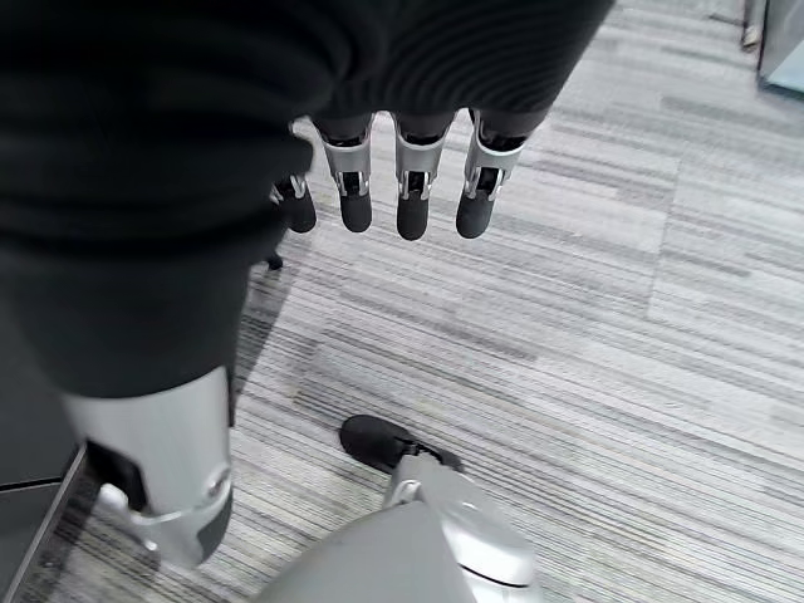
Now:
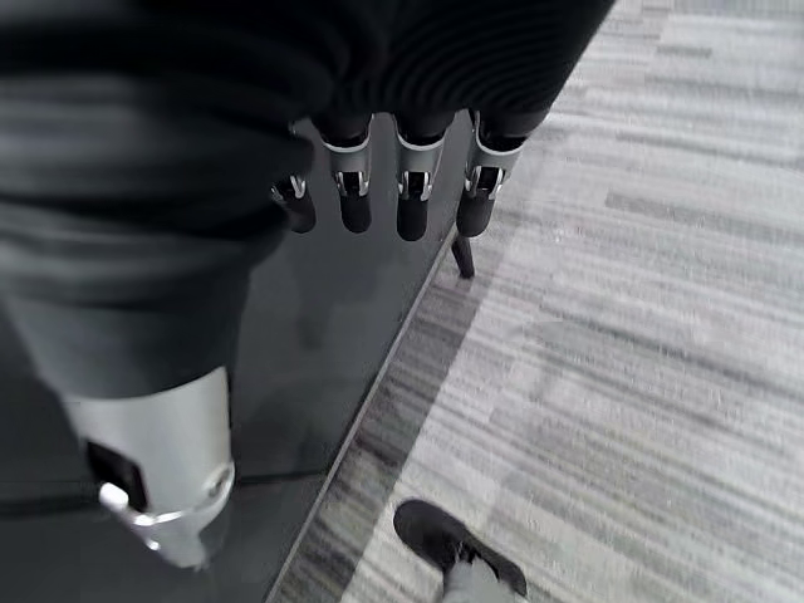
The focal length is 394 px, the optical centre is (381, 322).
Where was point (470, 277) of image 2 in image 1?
[279, 267]
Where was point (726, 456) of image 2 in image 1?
[479, 410]
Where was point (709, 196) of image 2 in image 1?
hidden
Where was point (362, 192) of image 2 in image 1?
on the gripper
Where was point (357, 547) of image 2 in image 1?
hidden
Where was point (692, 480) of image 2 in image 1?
[454, 433]
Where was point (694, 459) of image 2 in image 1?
[455, 415]
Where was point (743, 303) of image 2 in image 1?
[494, 282]
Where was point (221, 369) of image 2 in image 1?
on the gripper
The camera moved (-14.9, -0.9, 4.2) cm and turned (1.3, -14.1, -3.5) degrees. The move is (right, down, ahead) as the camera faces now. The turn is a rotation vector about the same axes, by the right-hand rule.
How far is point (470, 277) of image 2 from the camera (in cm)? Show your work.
In image 1: (279, 267)
Lens distortion: small
Corrected for the turn = (279, 267) rotated by (-1.3, 14.1, 3.5) degrees = (381, 275)
Shift in x = 381 - 470 = -89 px
Pixels from centre = 381 - 381 = 0 px
Depth = (focal length * move right - pixels from centre * move ahead) / shift = (394 * (-14.9) - 0 * 4.2) / (-89) = (-5870.6 - 0) / (-89) = -5870.6 / (-89) = 66.0 cm
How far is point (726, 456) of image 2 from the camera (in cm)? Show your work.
In image 1: (479, 410)
Lens distortion: small
Corrected for the turn = (479, 410) rotated by (-1.3, 14.1, 3.5) degrees = (585, 438)
Shift in x = 585 - 726 = -141 px
Pixels from centre = 585 - 381 = 204 px
Depth = (focal length * move right - pixels from centre * move ahead) / shift = (394 * (-14.9) - 204 * 4.2) / (-141) = (-5870.6 - 856.8) / (-141) = -6727.4 / (-141) = 47.7 cm
